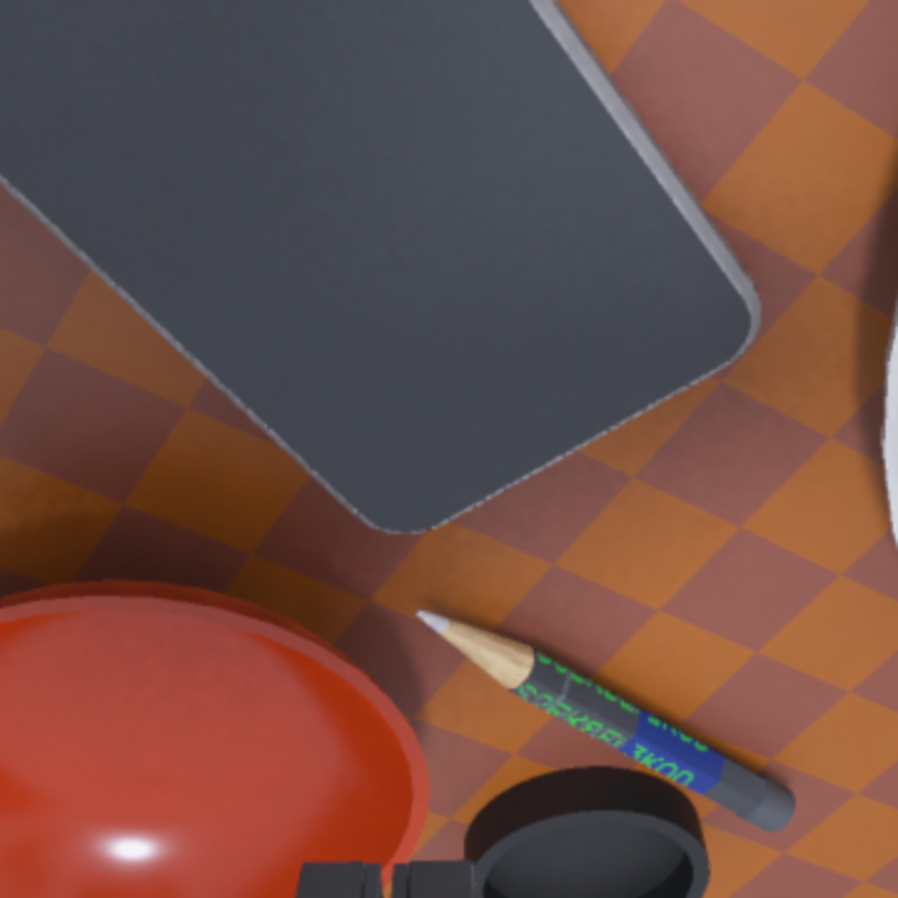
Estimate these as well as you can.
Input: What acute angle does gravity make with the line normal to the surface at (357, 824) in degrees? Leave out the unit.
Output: 52
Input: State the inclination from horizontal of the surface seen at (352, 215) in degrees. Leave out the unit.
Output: 0
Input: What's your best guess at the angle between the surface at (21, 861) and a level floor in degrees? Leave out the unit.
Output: 45
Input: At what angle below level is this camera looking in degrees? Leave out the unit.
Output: 50
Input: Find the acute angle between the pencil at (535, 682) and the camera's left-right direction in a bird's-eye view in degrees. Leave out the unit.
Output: 41
